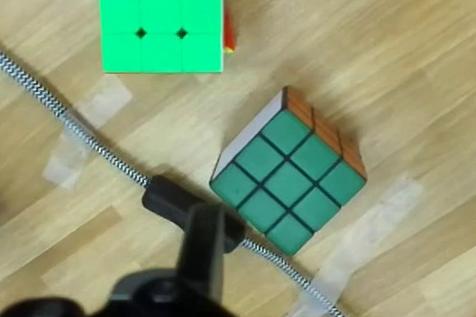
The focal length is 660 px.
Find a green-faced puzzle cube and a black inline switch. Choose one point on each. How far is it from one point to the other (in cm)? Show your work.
Green-faced puzzle cube: pixel (165, 35), depth ~ 29.7 cm
Black inline switch: pixel (169, 202), depth ~ 35.7 cm
Gap in the image plane ~ 8.0 cm
Depth gap = 35.7 - 29.7 = 6.0 cm
Straight-line distance = sqrt(gap in the image plane**2 + depth gap**2) = sqrt(8.0**2 + 6.0**2) = 10.0 cm
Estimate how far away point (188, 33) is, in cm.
29.7
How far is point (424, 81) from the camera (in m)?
0.356
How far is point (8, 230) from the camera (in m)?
0.383
